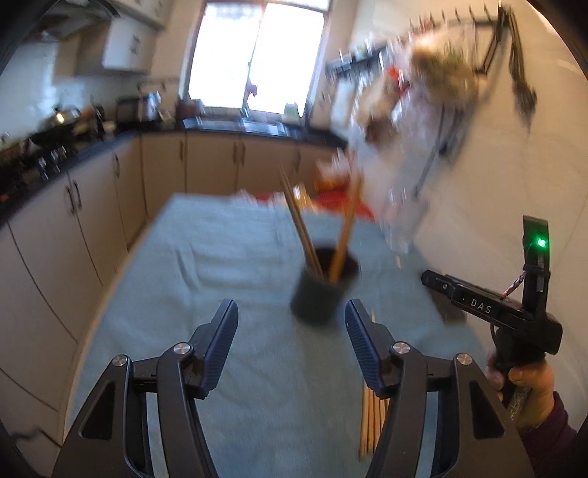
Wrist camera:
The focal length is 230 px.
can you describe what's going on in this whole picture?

a black two-fingered gripper is reaching over a blue-grey surface in a room with pale cabinets and a bright window. ahead of it is a dark cup with wooden sticks or utensils standing in it, and a few thin sticks lie on the surface nearby. on the right, a hand holds a black device with a green light, and bags and other things hang on the wall.

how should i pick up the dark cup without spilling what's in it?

grip its sides and keep it upright

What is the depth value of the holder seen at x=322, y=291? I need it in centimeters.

28.1

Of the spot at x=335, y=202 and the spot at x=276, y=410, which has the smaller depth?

spot at x=276, y=410

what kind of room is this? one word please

kitchen

